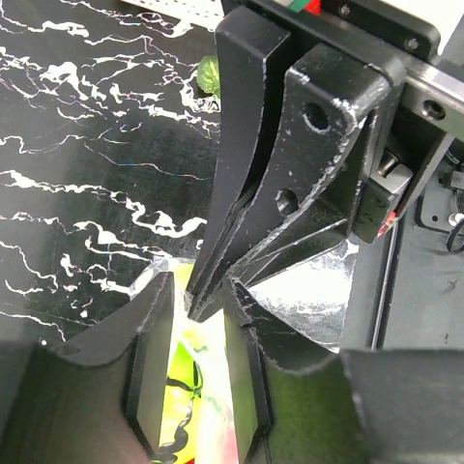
(1) In this image, how far are the gripper's fingertips from the white basket at (204, 18) (centimeters)?
Solution: about 36.0cm
